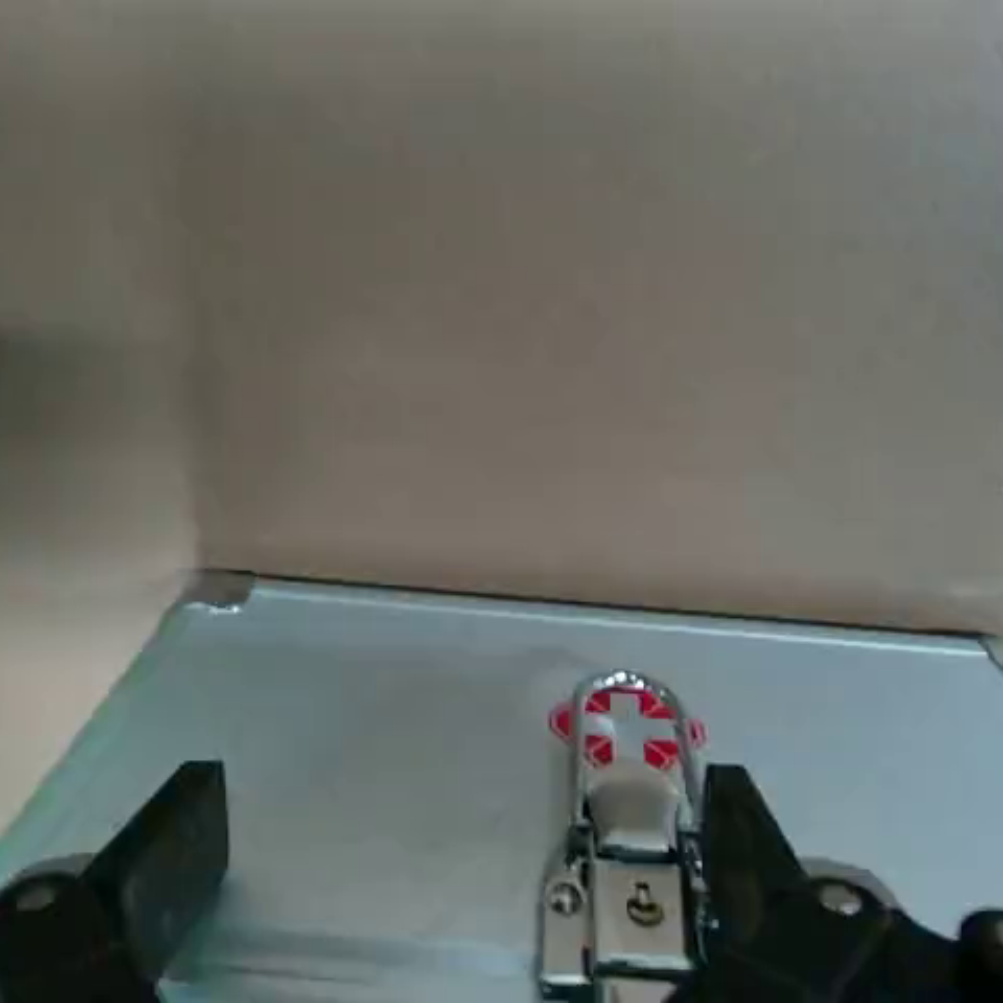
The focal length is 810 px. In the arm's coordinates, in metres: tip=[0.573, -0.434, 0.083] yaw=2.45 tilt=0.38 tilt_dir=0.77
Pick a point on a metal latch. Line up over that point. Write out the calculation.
Metal latch: pixel (623, 889)
Going straight down, the gripper lands at: (501, 544)
Gap right in the image ~ 0.029 m
Gap up in the image ~ -0.005 m
Image right, in the arm's axes = (cos(yaw), sin(yaw)) = (cos(2.45), sin(2.45)) = (-0.770, 0.638)
Image up, in the arm's axes = (-sin(yaw), cos(yaw)) = (-0.638, -0.770)
Move = gap right * image right + gap up * image up = 0.029 * (-0.770, 0.638) + (-0.005) * (-0.638, -0.770) = (-0.019, 0.022) m
Goal = tip + move = (0.573, -0.434) + (-0.019, 0.022) = (0.554, -0.412) m
Length of the move = sqrt((-0.019)**2 + 0.022**2) = 0.029 m
Already lined up (within 0.02 m)? 0.029 >= 0.02, so no
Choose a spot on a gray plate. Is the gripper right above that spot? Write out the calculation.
Gray plate: pixel (372, 719)
Going straight down, the gripper lands at: (501, 544)
Gap right in the image ~ -0.026 m
Gap up in the image ~ -0.012 m
Image right, in the arm's axes = (cos(yaw), sin(yaw)) = (cos(2.45), sin(2.45)) = (-0.770, 0.638)
Image up, in the arm's axes = (-sin(yaw), cos(yaw)) = (-0.638, -0.770)
Move = gap right * image right + gap up * image up = -0.026 * (-0.770, 0.638) + (-0.012) * (-0.638, -0.770) = (0.028, -0.007) m
Goal = tip + move = (0.573, -0.434) + (0.028, -0.007) = (0.601, -0.441) m
Length of the move = sqrt(0.028**2 + (-0.007)**2) = 0.029 m
Lined up (within 0.02 m)? 0.029 >= 0.02, so no
